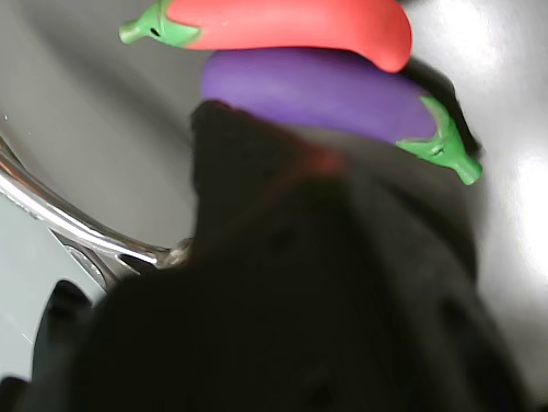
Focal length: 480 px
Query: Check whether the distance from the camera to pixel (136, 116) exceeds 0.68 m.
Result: no
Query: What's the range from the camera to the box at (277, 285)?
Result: not in view
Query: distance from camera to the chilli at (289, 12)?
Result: 0.171 m
